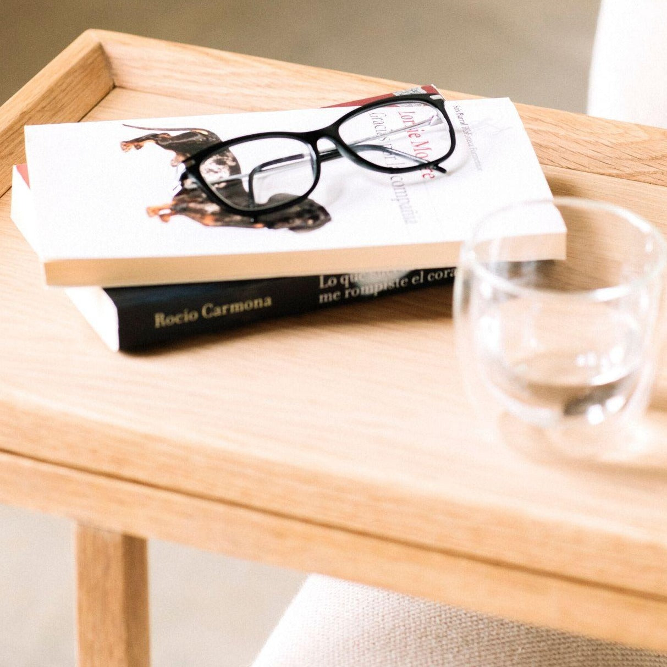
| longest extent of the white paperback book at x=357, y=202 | 0.22 m. |
